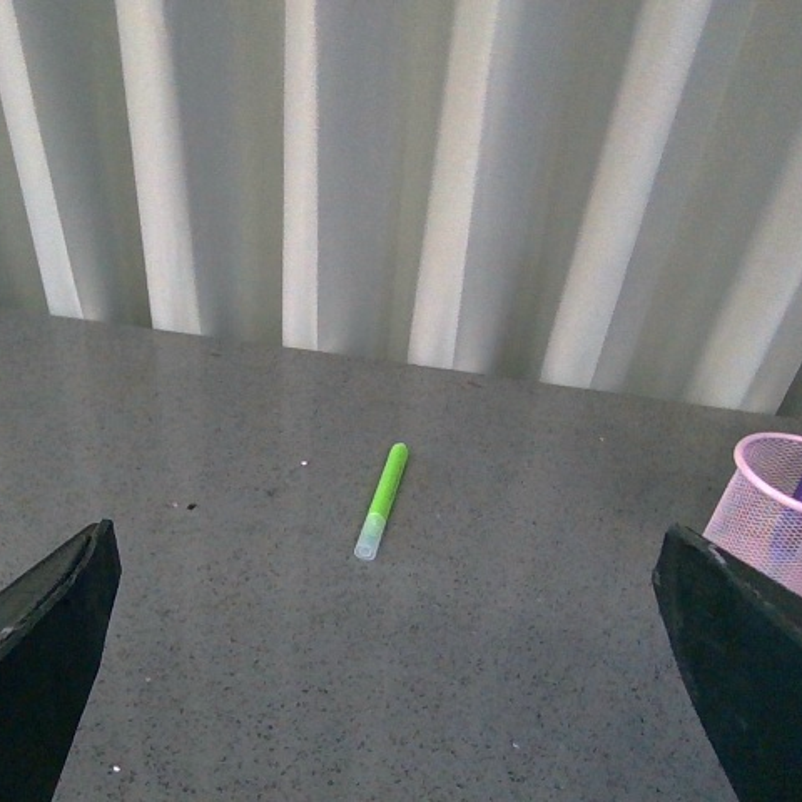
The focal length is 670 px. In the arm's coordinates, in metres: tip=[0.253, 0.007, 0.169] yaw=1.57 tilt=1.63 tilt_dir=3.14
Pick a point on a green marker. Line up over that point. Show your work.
Green marker: at (375, 525)
Spot straight below the gripper: below the image
Gap right in the image ~ 0.040 m
Gap up in the image ~ 0.324 m
Image right, in the arm's axes = (cos(yaw), sin(yaw)) = (cos(1.57), sin(1.57)) = (0.001, 1.000)
Image up, in the arm's axes = (-sin(yaw), cos(yaw)) = (-1.000, 0.001)
Move = gap right * image right + gap up * image up = 0.040 * (0.001, 1.000) + 0.324 * (-1.000, 0.001) = (-0.324, 0.040) m
New position = tip + move = (0.253, 0.007) + (-0.324, 0.040) = (-0.071, 0.047) m
Length of the move = sqrt((-0.324)**2 + 0.040**2) = 0.326 m
Lined up to begin with (within 0.02 m)? 0.326 >= 0.02, so no
